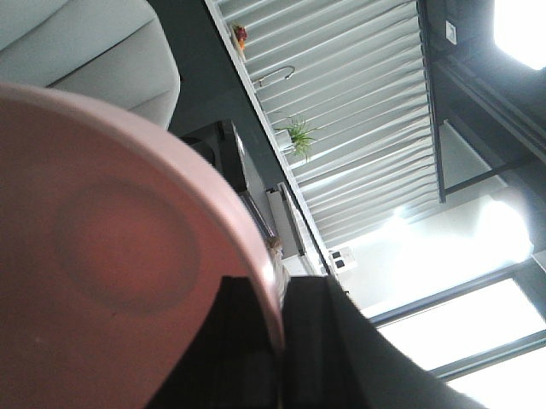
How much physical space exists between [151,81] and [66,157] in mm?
954

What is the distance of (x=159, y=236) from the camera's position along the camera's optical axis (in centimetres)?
14.4

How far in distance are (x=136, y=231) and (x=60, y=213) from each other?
25mm

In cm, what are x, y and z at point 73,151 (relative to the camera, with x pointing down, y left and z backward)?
(-1.3, 5.8, -12.6)

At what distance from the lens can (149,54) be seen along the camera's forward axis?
3.285 ft

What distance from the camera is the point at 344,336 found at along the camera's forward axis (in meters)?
0.08

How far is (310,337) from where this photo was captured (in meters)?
0.09

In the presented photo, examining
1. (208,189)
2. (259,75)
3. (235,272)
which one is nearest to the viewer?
(208,189)

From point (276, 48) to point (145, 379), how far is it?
3.85 metres

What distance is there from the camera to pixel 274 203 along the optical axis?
238.6 cm

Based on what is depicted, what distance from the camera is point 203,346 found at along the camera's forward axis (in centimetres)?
8.3

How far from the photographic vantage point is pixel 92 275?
0.15 m

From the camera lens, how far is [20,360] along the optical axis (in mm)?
147

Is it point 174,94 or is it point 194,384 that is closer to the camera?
point 194,384

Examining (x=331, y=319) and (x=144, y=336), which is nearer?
(x=331, y=319)

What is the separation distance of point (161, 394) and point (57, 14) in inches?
38.08

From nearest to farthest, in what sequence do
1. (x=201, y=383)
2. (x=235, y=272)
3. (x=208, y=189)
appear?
(x=201, y=383) < (x=208, y=189) < (x=235, y=272)

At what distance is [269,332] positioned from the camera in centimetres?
8.8

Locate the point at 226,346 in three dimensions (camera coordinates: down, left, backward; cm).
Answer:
(3.0, 0.9, -8.3)

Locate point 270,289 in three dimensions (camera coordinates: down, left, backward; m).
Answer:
(0.021, 0.000, -0.094)

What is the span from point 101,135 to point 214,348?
0.07m

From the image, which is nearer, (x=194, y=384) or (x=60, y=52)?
(x=194, y=384)

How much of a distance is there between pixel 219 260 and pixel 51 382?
0.242 feet
